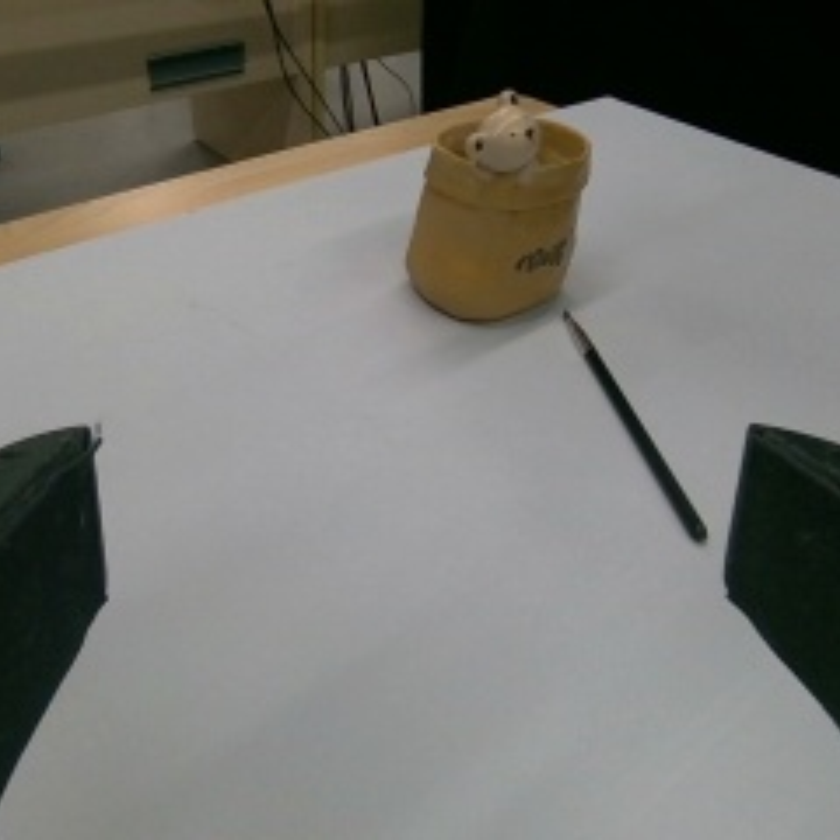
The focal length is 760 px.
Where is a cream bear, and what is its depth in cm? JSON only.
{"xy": [502, 145], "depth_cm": 31.6}
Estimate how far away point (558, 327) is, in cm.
37.8
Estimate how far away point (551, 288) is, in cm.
38.1
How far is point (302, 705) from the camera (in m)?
0.224
